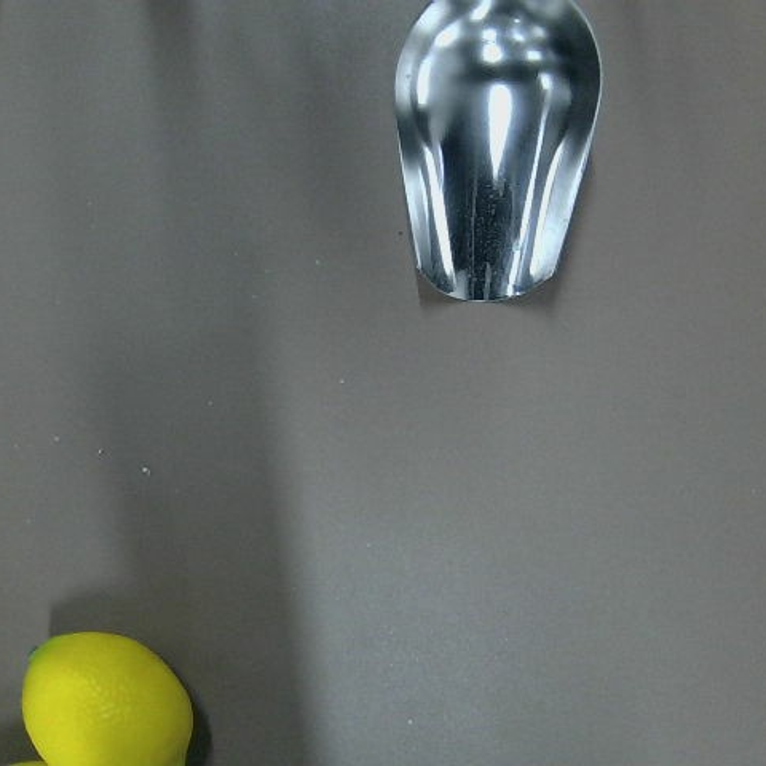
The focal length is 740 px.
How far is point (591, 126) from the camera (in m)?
0.354
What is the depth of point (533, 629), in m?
0.385
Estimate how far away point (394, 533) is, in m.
0.387
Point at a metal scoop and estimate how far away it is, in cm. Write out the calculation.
Position in the image: (497, 75)
Endpoints: (401, 150), (588, 150)
Size in the image = 588 - 401 = 187 px
Physical size ~ 9.1 cm
Depth = focal length * physical size / size in the image = 740 * 9.1 / 187 = 36.0 cm
